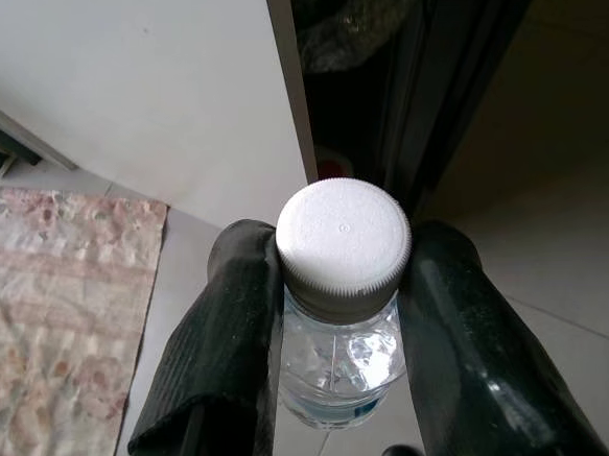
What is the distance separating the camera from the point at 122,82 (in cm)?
34.1

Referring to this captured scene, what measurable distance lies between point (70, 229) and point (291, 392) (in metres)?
0.890

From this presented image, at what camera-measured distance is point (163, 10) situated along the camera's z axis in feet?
0.733

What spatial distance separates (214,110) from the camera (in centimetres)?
31.4

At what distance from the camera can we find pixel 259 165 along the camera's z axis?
15.45 inches

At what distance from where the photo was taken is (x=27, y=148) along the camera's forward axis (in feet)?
2.921

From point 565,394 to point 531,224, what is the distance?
888mm

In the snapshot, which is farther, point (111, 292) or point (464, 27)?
point (111, 292)

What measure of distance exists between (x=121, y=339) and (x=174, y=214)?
25.9 cm

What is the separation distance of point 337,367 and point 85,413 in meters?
0.813

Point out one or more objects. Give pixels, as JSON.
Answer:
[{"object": "small clear water bottle", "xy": [337, 363]}]

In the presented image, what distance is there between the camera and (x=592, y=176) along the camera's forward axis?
85.3 cm

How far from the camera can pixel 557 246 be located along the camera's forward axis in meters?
0.828

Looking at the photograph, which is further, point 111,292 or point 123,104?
point 111,292

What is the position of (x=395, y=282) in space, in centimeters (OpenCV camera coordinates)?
(1.8, 1.0, 8.2)

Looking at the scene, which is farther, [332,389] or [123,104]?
[123,104]

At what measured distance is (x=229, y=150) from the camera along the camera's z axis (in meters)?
0.387

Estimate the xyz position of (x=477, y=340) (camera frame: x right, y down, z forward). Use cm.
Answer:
(2.5, 1.6, 6.0)
